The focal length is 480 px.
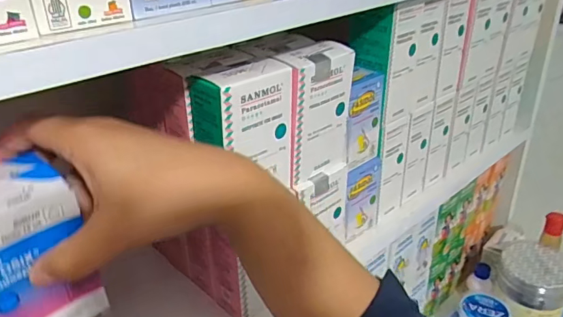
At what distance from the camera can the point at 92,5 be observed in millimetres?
231

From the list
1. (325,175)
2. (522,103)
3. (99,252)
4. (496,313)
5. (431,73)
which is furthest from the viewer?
(522,103)

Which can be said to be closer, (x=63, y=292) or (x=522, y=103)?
(x=63, y=292)

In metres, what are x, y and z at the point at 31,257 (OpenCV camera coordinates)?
(-0.119, 0.047, 0.226)

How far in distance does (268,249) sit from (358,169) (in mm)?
224

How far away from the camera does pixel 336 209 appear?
43.2 centimetres

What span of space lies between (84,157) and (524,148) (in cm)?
71.2

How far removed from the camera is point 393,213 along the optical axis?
52.8cm

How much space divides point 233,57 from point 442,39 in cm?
24.6

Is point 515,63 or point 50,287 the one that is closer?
point 50,287

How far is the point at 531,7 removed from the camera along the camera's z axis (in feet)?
2.02

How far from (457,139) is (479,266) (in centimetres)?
24.6

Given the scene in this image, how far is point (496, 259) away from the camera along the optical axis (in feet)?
2.33

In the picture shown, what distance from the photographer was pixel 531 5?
2.009ft

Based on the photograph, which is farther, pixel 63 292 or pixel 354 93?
pixel 354 93

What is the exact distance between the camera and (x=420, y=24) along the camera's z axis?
45.0cm

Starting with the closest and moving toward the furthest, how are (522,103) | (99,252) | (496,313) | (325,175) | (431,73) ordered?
(99,252) < (325,175) < (431,73) < (496,313) < (522,103)

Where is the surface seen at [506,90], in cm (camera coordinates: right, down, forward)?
(31.1, -9.4, 65.7)

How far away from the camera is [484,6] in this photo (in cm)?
52.3

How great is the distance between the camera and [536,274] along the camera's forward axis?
63.5 cm

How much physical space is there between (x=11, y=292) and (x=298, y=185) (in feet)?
0.72

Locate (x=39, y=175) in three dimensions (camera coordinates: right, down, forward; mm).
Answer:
(-120, 8, 237)

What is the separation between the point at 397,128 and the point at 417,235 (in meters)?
0.17
